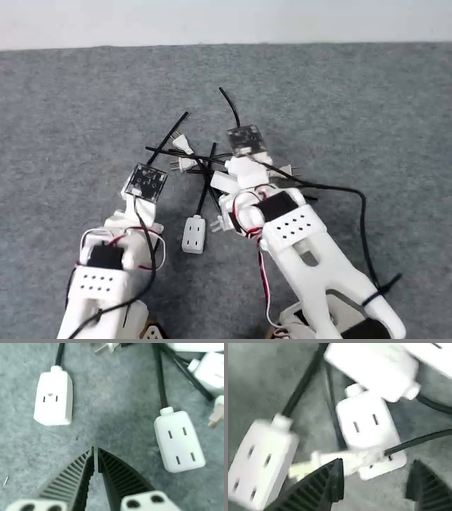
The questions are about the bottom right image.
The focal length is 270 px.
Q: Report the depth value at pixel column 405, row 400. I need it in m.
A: 0.169 m
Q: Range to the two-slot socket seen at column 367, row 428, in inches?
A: 6.1 in
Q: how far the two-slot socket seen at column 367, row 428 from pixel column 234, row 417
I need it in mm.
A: 94 mm
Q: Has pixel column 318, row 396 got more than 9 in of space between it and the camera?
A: No
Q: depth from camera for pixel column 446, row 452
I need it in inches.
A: 6.5 in
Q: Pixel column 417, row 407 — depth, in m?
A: 0.168 m
